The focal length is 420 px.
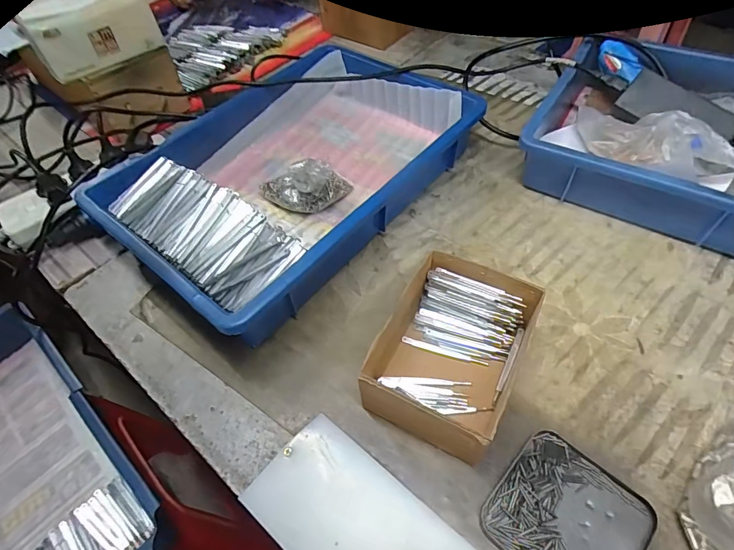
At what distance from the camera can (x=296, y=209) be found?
0.499m

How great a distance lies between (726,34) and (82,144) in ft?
7.286

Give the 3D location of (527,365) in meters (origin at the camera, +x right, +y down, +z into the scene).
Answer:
(0.152, 0.086, 0.397)

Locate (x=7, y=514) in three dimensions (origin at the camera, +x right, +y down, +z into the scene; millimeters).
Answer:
(-407, 271, 473)

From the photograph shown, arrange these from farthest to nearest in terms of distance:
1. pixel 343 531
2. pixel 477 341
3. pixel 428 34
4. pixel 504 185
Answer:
1. pixel 428 34
2. pixel 504 185
3. pixel 477 341
4. pixel 343 531

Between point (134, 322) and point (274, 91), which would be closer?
point (134, 322)

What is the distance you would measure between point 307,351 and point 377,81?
40.0cm

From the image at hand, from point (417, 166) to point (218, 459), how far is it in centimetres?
35.6

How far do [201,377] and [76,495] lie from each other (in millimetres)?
251

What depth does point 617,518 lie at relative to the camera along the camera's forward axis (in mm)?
318

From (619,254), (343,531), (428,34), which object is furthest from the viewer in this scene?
(428,34)

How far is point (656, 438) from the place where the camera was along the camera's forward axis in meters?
0.354

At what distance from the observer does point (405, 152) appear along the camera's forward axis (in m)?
0.577

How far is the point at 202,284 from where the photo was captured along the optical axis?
394mm

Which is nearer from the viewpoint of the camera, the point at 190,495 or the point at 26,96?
the point at 26,96

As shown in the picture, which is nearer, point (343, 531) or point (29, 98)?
point (343, 531)

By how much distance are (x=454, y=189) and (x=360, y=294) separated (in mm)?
198

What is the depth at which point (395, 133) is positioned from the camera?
597 millimetres

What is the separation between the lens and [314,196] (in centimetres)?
49.9

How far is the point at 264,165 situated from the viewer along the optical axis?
573 millimetres

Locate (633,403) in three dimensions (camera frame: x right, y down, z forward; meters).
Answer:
(0.238, 0.115, 0.374)

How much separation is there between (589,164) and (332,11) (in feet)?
1.796

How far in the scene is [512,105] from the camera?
0.633 meters
